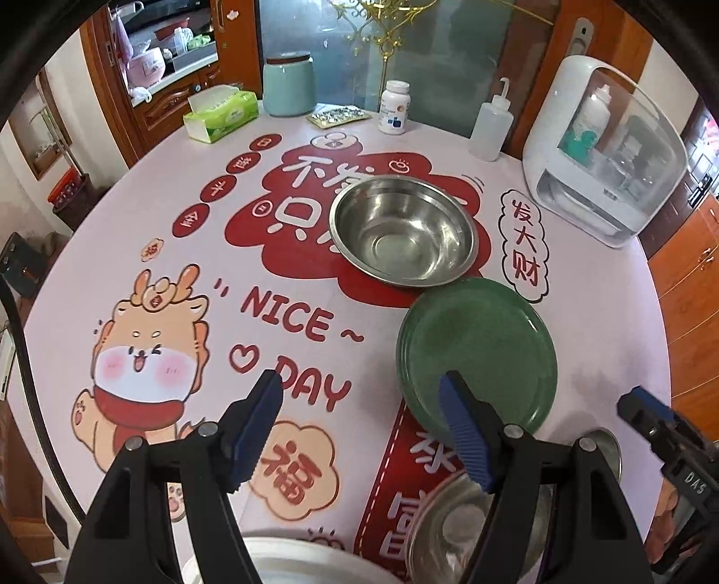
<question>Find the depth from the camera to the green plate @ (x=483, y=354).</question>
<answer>About 247 millimeters.</answer>
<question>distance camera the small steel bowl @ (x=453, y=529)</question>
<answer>It's roughly 153 millimeters from the lens.</answer>
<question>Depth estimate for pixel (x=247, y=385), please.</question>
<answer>Approximately 230 millimeters.</answer>
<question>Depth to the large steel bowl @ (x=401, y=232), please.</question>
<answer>I'd estimate 316 millimeters.</answer>
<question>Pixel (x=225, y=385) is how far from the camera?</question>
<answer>Pixel (x=225, y=385) sits about 228 millimeters away.</answer>
